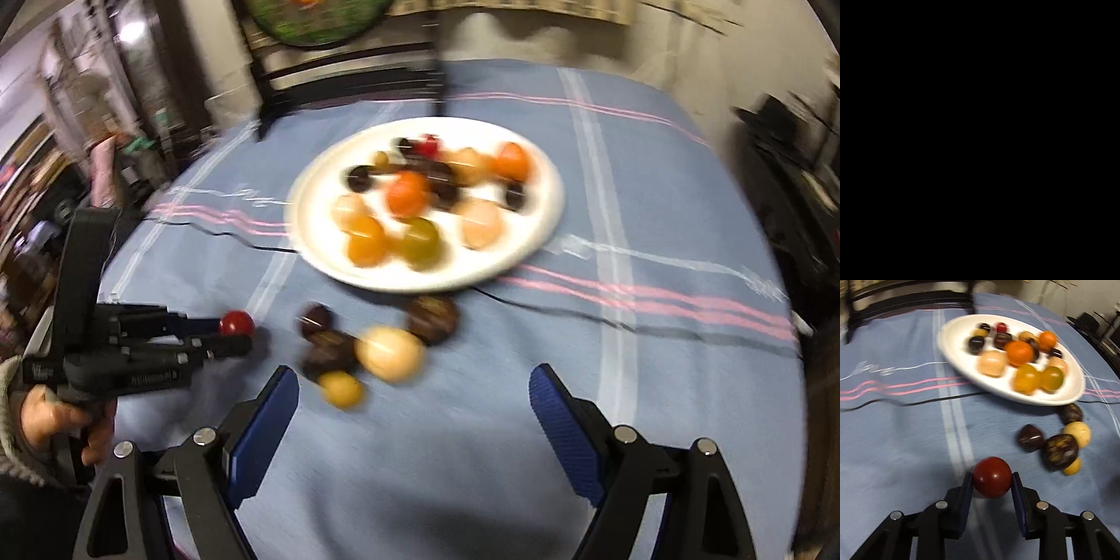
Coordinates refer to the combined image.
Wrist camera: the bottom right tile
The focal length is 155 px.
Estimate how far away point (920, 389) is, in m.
0.178
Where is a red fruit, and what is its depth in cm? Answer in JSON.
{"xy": [991, 476], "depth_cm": 10.8}
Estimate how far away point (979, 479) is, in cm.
11.0
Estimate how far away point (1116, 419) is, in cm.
24.9
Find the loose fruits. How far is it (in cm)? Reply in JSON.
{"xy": [1060, 450], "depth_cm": 15.3}
